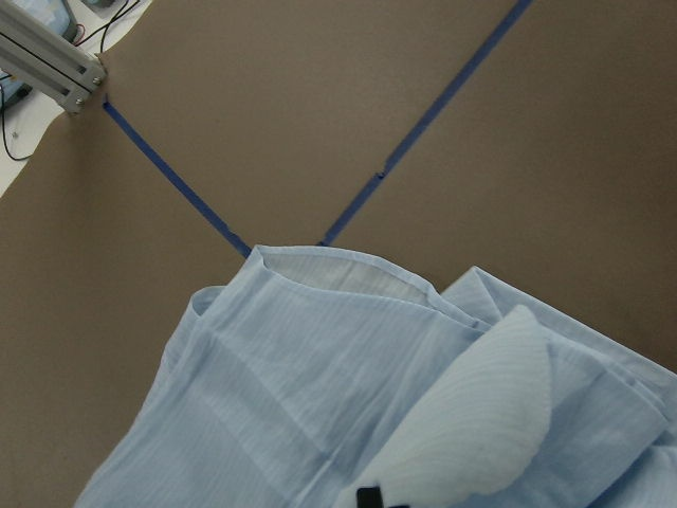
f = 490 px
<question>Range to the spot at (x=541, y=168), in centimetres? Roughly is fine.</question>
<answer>roughly 35 cm</answer>
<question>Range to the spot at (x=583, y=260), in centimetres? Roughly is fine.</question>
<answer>roughly 32 cm</answer>
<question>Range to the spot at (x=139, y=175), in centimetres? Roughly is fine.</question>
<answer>roughly 52 cm</answer>
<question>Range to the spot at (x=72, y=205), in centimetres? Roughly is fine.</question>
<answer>roughly 55 cm</answer>
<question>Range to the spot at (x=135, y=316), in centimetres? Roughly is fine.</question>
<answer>roughly 47 cm</answer>
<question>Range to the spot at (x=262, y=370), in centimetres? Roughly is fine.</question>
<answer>roughly 40 cm</answer>
